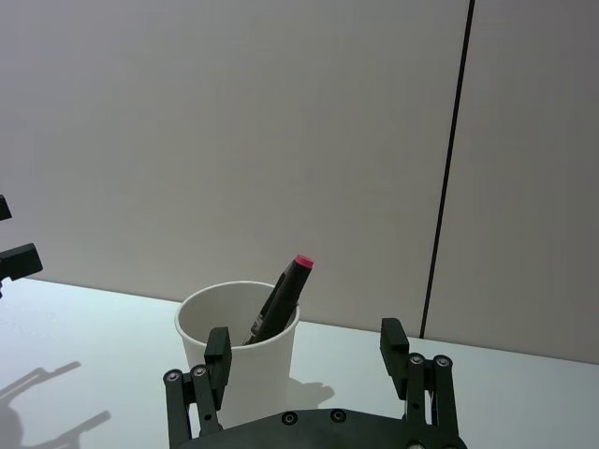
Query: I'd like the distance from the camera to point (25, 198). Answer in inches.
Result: 19.5 inches
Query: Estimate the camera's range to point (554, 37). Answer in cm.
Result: 29.0 centimeters
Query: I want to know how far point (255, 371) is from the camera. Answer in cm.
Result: 24.9 centimeters
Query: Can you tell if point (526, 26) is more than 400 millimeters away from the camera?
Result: Nope
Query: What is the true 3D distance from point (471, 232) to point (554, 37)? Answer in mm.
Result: 180 millimeters
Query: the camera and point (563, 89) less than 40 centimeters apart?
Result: Yep
